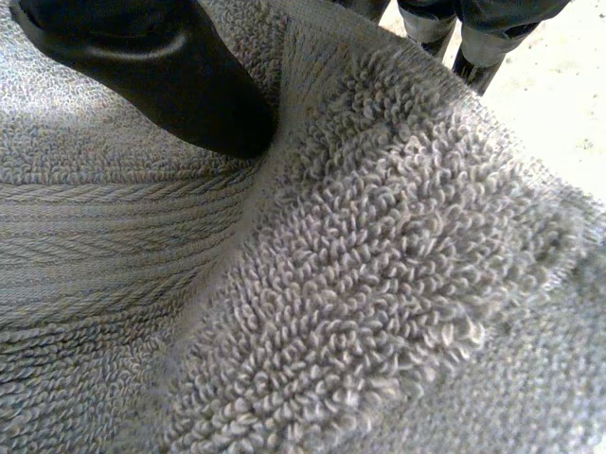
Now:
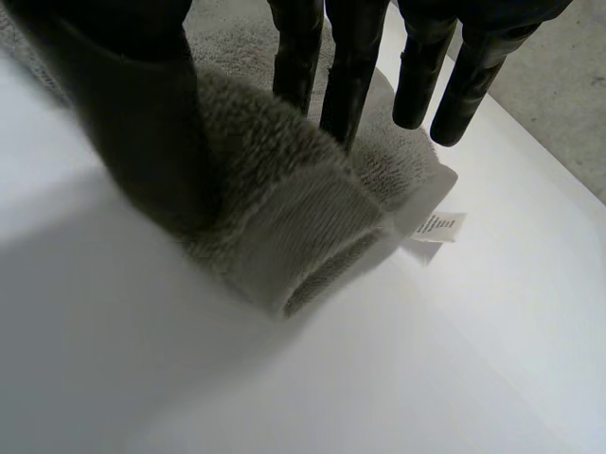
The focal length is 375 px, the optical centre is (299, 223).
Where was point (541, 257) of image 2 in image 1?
out of view
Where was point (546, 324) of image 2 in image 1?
out of view
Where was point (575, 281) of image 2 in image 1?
out of view
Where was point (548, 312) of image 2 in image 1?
out of view
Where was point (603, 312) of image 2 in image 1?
out of view
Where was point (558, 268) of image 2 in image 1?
out of view
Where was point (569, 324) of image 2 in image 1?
out of view
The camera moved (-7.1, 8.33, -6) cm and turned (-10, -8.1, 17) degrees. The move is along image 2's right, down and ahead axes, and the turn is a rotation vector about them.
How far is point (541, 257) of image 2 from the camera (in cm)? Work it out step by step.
Same point in image 1: out of view, so can't triangulate
Depth by eye: about 30.9 cm
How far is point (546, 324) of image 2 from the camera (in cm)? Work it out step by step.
Same point in image 1: out of view, so can't triangulate
Depth by eye: about 25.1 cm
